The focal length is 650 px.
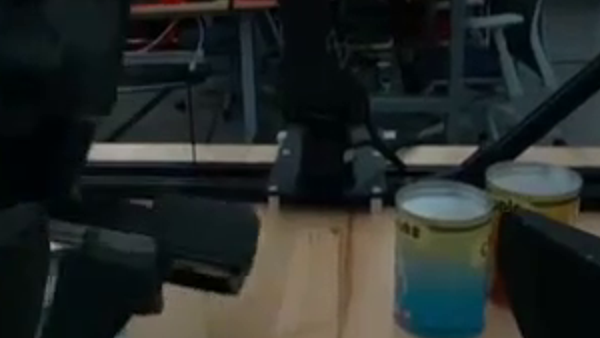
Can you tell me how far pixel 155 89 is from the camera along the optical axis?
3458 mm

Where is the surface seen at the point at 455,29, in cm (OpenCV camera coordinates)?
(60.2, -55.5, 259.6)

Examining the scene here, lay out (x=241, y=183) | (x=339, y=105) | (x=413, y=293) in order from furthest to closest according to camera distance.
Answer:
1. (x=241, y=183)
2. (x=339, y=105)
3. (x=413, y=293)

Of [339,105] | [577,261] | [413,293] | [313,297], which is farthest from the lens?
[339,105]

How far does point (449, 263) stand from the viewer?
0.463 m

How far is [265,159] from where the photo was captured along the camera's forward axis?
79.1 cm

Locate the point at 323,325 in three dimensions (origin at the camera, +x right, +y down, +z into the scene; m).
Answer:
(0.016, 0.119, 0.510)

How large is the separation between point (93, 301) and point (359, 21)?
285.8cm

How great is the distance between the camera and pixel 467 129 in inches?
106.10

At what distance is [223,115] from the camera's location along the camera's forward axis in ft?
11.016

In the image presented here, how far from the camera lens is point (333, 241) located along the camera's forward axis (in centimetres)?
63.7

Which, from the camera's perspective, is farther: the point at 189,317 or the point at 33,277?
the point at 189,317

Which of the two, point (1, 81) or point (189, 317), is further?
point (189, 317)

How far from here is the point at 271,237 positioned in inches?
25.27

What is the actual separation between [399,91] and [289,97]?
93.72 inches

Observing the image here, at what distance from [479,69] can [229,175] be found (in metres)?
2.356

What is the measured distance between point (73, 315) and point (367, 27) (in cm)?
286.4

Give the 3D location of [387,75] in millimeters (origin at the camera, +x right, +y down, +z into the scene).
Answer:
(388, -434, 3000)

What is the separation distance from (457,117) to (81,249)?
2.615 metres

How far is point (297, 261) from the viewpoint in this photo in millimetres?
600

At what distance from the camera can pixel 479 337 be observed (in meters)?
0.499

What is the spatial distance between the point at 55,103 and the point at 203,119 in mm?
3201

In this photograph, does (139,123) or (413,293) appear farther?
(139,123)
